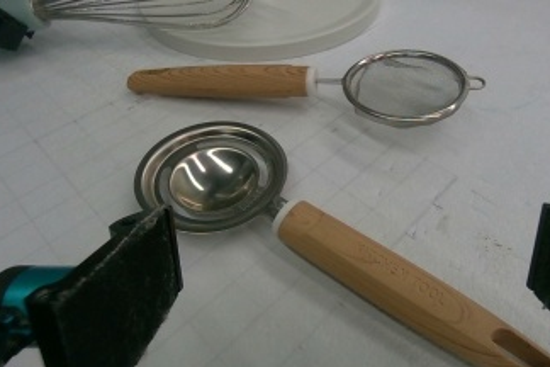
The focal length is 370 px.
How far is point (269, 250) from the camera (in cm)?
16.3
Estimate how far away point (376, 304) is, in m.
0.14
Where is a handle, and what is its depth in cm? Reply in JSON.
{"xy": [423, 301], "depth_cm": 13.0}
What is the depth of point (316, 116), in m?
0.22
